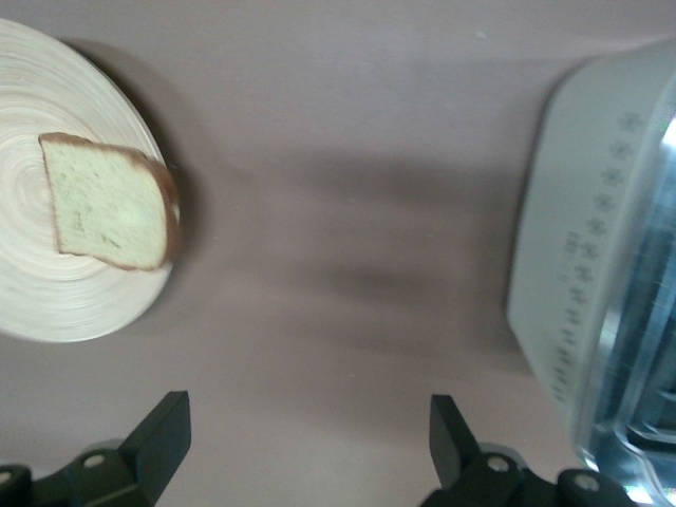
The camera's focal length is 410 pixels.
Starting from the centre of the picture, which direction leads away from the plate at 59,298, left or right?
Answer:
right
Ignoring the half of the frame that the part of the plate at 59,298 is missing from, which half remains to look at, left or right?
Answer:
left
